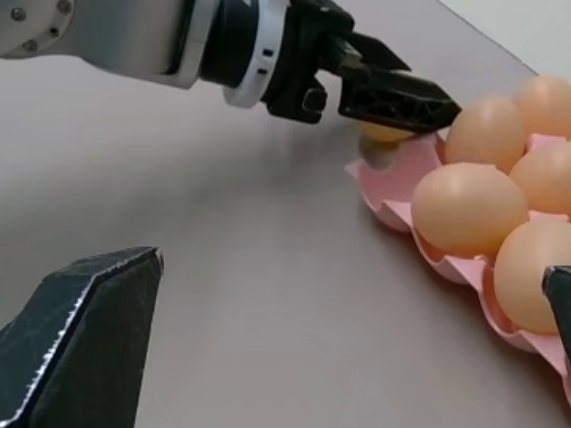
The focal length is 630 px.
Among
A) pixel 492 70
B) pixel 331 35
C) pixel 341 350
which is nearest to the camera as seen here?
pixel 341 350

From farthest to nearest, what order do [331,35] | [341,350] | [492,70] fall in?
[492,70], [331,35], [341,350]

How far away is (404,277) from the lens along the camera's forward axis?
0.296m

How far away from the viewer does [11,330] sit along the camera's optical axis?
6.9 cm

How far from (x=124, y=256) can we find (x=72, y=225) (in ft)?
0.837

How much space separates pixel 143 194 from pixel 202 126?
7.1 centimetres

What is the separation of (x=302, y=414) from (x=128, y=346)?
6.70 inches

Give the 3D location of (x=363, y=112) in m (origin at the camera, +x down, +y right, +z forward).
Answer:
(-0.051, 0.039, 0.316)

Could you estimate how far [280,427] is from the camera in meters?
0.238

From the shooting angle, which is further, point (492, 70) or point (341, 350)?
point (492, 70)

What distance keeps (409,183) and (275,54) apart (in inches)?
3.70

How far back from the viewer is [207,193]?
0.349 m

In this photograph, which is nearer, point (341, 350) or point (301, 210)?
point (341, 350)

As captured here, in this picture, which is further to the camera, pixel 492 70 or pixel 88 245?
pixel 492 70

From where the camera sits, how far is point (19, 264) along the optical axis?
0.313 metres

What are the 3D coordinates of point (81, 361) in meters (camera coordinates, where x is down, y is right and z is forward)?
(0.016, -0.022, 0.068)

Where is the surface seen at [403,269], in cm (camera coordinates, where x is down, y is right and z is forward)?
(2.7, 5.7, 30.0)

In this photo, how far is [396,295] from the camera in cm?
28.7

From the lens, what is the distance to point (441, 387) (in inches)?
9.79

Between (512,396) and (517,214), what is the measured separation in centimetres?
7.5

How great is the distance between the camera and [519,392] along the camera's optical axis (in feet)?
0.803

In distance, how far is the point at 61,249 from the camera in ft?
1.051

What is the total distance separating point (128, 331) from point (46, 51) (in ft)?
0.762
